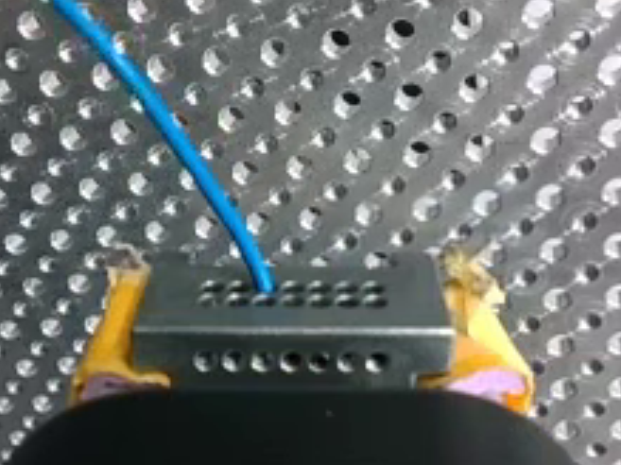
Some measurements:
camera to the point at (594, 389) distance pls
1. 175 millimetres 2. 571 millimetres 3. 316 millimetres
3. 316 millimetres

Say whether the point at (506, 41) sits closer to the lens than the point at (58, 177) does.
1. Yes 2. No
1. Yes

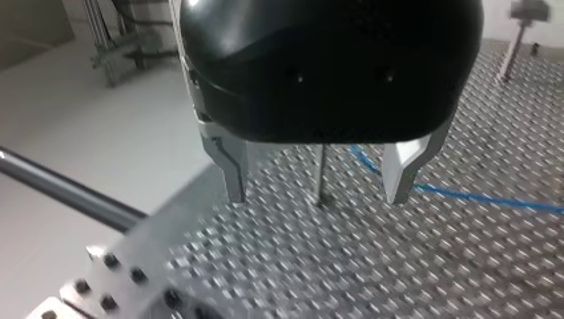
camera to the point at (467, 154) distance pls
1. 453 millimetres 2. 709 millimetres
1. 453 millimetres

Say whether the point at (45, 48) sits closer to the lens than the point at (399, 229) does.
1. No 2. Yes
1. No

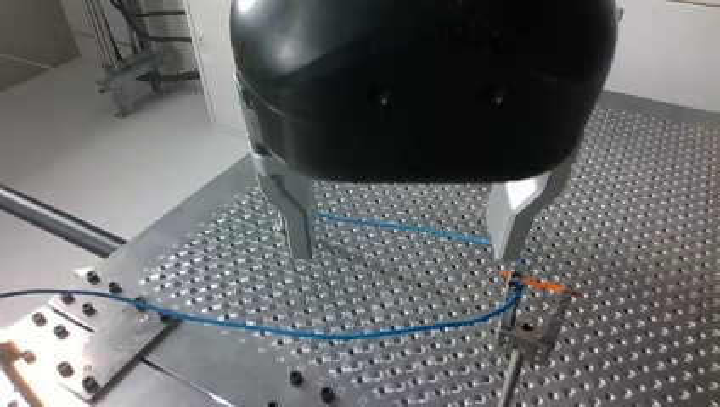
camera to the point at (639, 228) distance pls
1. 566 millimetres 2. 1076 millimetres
1. 566 millimetres

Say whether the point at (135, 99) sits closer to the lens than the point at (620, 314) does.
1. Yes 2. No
2. No

